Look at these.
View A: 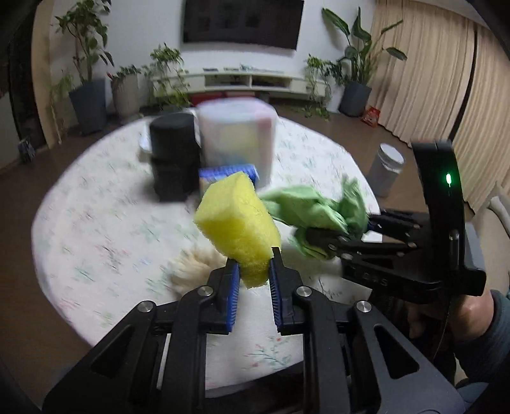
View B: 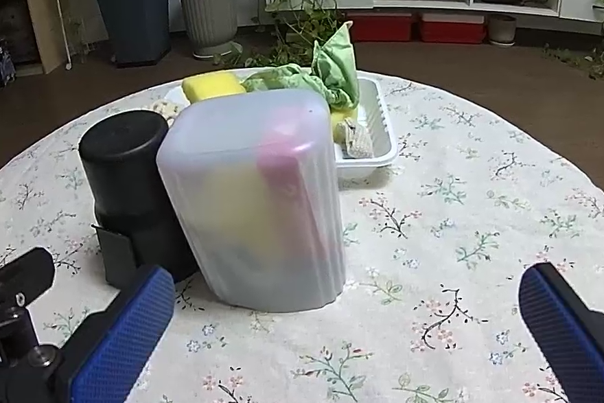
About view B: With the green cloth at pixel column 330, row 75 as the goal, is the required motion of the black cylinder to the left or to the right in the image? right
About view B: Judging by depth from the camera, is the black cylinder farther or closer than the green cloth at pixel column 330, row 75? closer
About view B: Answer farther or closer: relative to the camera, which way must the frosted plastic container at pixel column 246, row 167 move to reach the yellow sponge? farther
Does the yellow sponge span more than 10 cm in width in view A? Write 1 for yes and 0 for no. 0
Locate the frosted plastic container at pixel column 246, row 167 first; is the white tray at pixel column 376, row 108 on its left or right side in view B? right
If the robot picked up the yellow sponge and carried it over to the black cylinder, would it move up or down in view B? down
